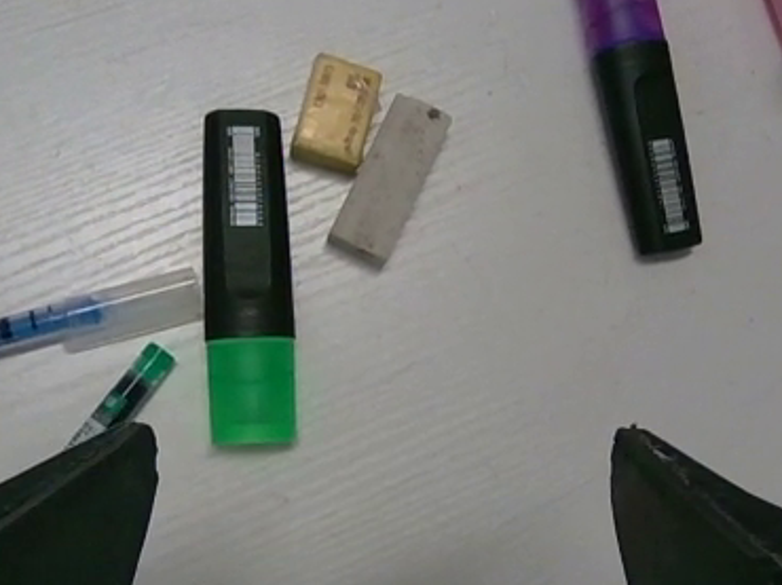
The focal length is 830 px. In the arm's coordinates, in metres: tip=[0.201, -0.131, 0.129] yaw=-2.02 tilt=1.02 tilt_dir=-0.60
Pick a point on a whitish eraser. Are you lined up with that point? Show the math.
Whitish eraser: at (389, 180)
Going straight down, the gripper lands at: (305, 447)
Offset right in the image ≈ 0.024 m
Offset up in the image ≈ 0.085 m
Image right, in the arm's axes = (cos(yaw), sin(yaw)) = (cos(-2.02), sin(-2.02)) = (-0.434, -0.901)
Image up, in the arm's axes = (-sin(yaw), cos(yaw)) = (0.901, -0.434)
Move = offset right * image right + offset up * image up = 0.024 * (-0.434, -0.901) + 0.085 * (0.901, -0.434) = (0.066, -0.059) m
Goal = tip + move = (0.201, -0.131) + (0.066, -0.059) = (0.267, -0.190) m
Distance to move = sqrt(0.066^2 + (-0.059)^2) = 0.089 m
Lined up (within 0.02 m)? 0.089 >= 0.02, so no
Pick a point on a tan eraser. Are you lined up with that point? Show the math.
Tan eraser: at (337, 112)
Going straight down, the gripper lands at: (305, 447)
Offset right in the image ≈ 0.007 m
Offset up in the image ≈ 0.105 m
Image right, in the arm's axes = (cos(yaw), sin(yaw)) = (cos(-2.02), sin(-2.02)) = (-0.434, -0.901)
Image up, in the arm's axes = (-sin(yaw), cos(yaw)) = (0.901, -0.434)
Move = offset right * image right + offset up * image up = 0.007 * (-0.434, -0.901) + 0.105 * (0.901, -0.434) = (0.092, -0.052) m
Goal = tip + move = (0.201, -0.131) + (0.092, -0.052) = (0.293, -0.183) m
Distance to move = sqrt(0.092^2 + (-0.052)^2) = 0.106 m
Lined up (within 0.02 m)? 0.106 >= 0.02, so no
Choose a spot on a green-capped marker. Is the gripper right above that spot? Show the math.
Green-capped marker: at (250, 281)
Going straight down, the gripper lands at: (305, 447)
Offset right in the image ≈ -0.019 m
Offset up in the image ≈ 0.049 m
Image right, in the arm's axes = (cos(yaw), sin(yaw)) = (cos(-2.02), sin(-2.02)) = (-0.434, -0.901)
Image up, in the arm's axes = (-sin(yaw), cos(yaw)) = (0.901, -0.434)
Move = offset right * image right + offset up * image up = -0.019 * (-0.434, -0.901) + 0.049 * (0.901, -0.434) = (0.052, -0.004) m
Goal = tip + move = (0.201, -0.131) + (0.052, -0.004) = (0.253, -0.135) m
Distance to move = sqrt(0.052^2 + (-0.004)^2) = 0.052 m
Lined up (within 0.02 m)? 0.052 >= 0.02, so no
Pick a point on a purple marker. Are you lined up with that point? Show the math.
Purple marker: at (641, 112)
Going straight down, the gripper lands at: (305, 447)
Offset right in the image ≈ 0.112 m
Offset up in the image ≈ 0.114 m
Image right, in the arm's axes = (cos(yaw), sin(yaw)) = (cos(-2.02), sin(-2.02)) = (-0.434, -0.901)
Image up, in the arm's axes = (-sin(yaw), cos(yaw)) = (0.901, -0.434)
Move = offset right * image right + offset up * image up = 0.112 * (-0.434, -0.901) + 0.114 * (0.901, -0.434) = (0.054, -0.150) m
Goal = tip + move = (0.201, -0.131) + (0.054, -0.150) = (0.255, -0.281) m
Distance to move = sqrt(0.054^2 + (-0.150)^2) = 0.159 m
Lined up (within 0.02 m)? 0.159 >= 0.02, so no
